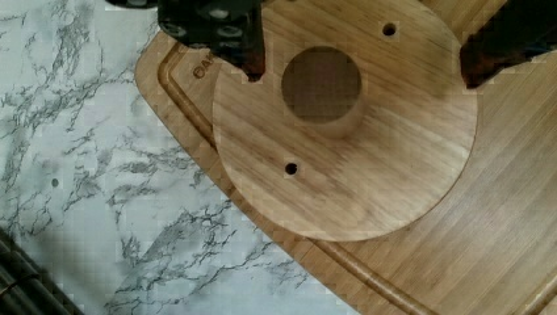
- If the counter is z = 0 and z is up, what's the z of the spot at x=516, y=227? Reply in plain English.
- Its height is 1.6 cm.
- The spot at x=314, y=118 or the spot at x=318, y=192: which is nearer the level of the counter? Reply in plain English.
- The spot at x=318, y=192 is lower.
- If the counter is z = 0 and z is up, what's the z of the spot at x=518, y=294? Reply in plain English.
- It's 1.6 cm up.
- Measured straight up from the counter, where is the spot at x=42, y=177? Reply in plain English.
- It's 0.0 cm up.
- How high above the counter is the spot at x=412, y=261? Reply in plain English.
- Its height is 1.7 cm.
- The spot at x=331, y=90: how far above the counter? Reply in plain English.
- Its height is 10.9 cm.
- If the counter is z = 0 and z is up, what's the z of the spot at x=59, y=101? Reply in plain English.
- It's 0.0 cm up.
